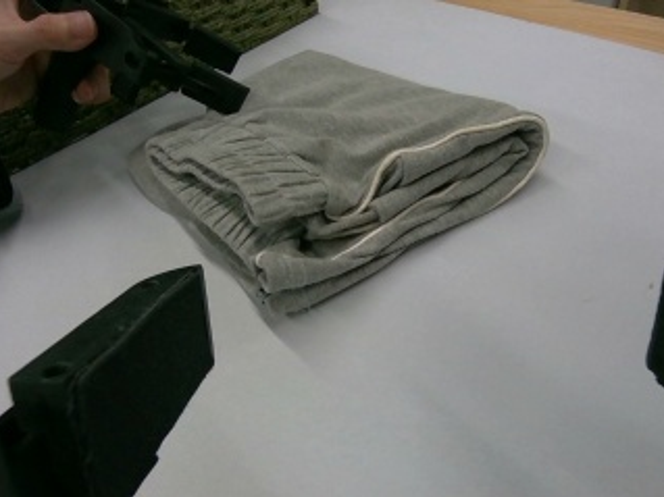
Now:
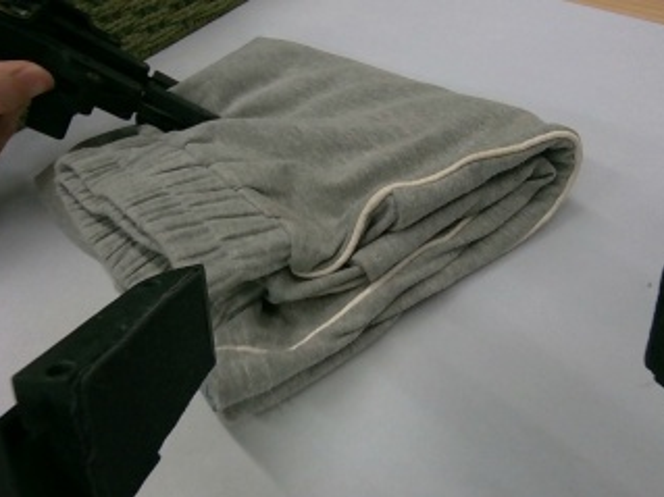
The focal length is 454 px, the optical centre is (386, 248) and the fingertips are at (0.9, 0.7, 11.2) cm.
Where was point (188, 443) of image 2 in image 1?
[238, 335]
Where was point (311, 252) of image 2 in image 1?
[341, 200]
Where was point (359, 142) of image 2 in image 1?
[379, 127]
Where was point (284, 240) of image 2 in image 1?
[323, 190]
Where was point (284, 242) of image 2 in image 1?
[323, 191]
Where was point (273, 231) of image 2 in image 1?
[315, 184]
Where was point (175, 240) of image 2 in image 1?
[247, 182]
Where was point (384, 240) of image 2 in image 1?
[393, 192]
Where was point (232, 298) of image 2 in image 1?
[280, 231]
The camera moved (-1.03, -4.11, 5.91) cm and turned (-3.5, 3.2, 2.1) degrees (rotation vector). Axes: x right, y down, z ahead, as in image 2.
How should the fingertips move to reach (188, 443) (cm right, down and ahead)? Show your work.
Same point in image 1: (238, 335)
Lens distortion: small
Corrected for the turn = (238, 335) rotated by (3.5, -3.2, -2.1) degrees = (214, 314)
Shift in y = 314 - 443 = -129 px
Pixels from centre = 314 - 248 = 66 px
Depth = (focal length * move down - pixels from centre * move ahead) / shift = (454 * (-4.11) - 66 * 5.91) / (-129) = (-1865.94 - 390.06) / (-129) = -2256 / (-129) = 17.5 cm
Right of the camera = (x - centre x) * depth / focal length = (188 - 386) * 17.5 / 454 = -7.6 cm
Down from the camera = (y - centre y) * depth / focal length = (443 - 248) * 17.5 / 454 = 7.5 cm
From the fingertips = (right, down, depth) - fingertips = (-7.6, 7.5, 17.5) - (0.9, 0.7, 11.2) = (-8.5, 6.8, 6.3) cm
Between the fingers? no
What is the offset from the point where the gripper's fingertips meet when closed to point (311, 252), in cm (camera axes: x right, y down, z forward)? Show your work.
Same point in image 1: (341, 200)
Lens distortion: small
Corrected for the turn = (341, 200) rotated by (3.5, -3.2, -2.1) degrees = (312, 173)
Shift in y = 173 - 252 = -79 px
Pixels from centre = 173 - 248 = -75 px
Depth = (focal length * move down - pixels from centre * move ahead) / shift = (454 * (-4.11) - (-75) * 5.91) / (-79) = (-1865.94 - (-443.25)) / (-79) = -1422.69 / (-79) = 18.0 cm
Right of the camera = (x - centre x) * depth / focal length = (311 - 386) * 18.0 / 454 = -3.0 cm
Down from the camera = (y - centre y) * depth / focal length = (252 - 248) * 18.0 / 454 = 0.2 cm
From the fingertips = (right, down, depth) - fingertips = (-3.0, 0.2, 18.0) - (0.9, 0.7, 11.2) = (-3.9, -0.5, 6.8) cm
Between the fingers? no
